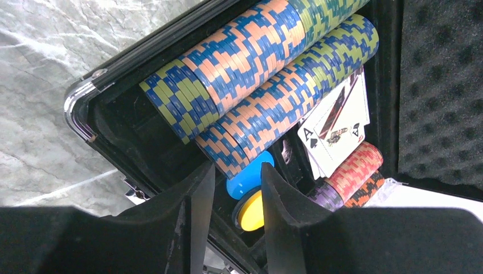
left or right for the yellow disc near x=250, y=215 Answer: right
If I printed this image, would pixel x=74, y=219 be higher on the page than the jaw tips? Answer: no
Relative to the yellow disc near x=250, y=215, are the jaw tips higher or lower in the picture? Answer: higher
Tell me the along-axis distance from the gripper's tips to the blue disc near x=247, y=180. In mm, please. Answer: approx. 26 mm
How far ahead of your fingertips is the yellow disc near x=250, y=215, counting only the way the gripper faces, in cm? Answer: approx. 0.6 cm
